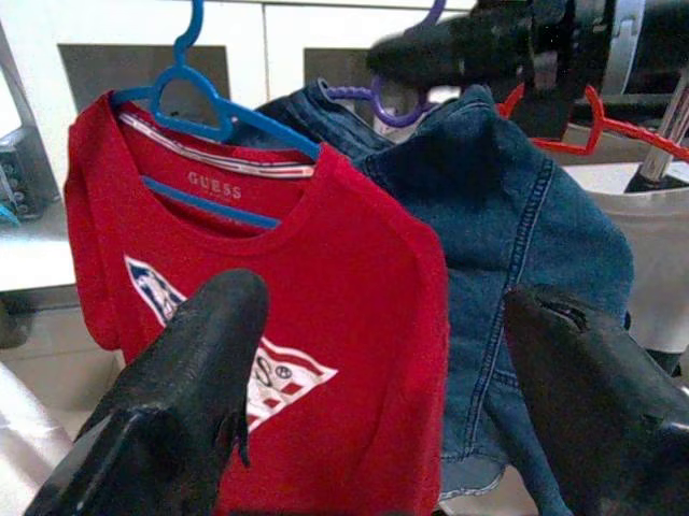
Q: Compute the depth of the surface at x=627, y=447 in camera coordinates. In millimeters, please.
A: ~60 millimeters
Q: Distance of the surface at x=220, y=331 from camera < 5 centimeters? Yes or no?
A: No
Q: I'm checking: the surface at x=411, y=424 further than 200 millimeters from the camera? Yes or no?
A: Yes
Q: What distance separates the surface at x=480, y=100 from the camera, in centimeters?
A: ~23.0 centimeters
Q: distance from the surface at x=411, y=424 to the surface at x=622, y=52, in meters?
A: ~0.228 meters
